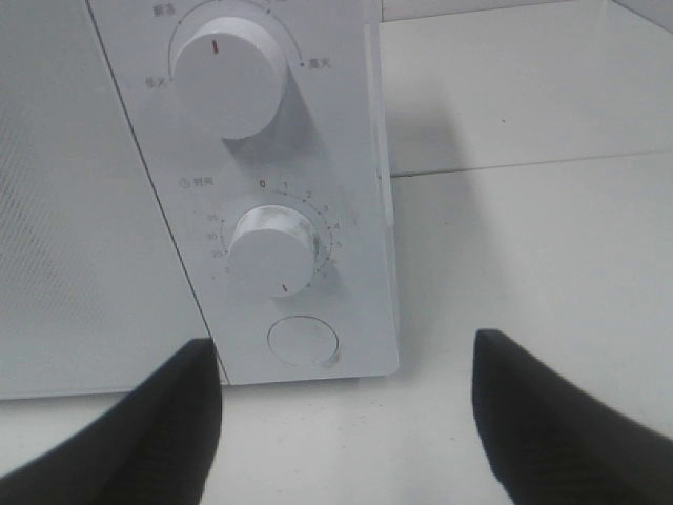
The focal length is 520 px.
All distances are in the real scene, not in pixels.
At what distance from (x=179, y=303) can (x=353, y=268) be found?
0.085m

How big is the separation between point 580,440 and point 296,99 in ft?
0.482

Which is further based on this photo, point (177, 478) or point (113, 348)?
point (113, 348)

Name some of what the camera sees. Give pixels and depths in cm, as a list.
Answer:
- timer knob [271, 249]: 21.0 cm
- button [304, 343]: 25.7 cm

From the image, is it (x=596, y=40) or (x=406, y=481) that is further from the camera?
(x=596, y=40)

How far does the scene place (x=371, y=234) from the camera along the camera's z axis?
0.222 meters

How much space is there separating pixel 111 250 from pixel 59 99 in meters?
0.068

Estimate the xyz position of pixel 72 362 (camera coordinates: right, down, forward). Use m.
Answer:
(-0.137, 0.067, 0.274)

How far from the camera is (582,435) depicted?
0.266 ft

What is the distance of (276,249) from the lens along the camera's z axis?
210 mm

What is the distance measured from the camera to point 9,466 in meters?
0.064

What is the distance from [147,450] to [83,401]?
0.812 feet

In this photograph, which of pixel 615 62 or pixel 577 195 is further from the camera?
pixel 615 62

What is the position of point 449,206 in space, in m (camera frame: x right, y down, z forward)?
(0.092, -0.022, 0.429)

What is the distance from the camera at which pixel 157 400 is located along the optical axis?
8.6cm

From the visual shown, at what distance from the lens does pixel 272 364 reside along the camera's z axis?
0.266 meters

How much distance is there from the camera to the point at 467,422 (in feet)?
0.373

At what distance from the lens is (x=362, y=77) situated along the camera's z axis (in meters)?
0.187
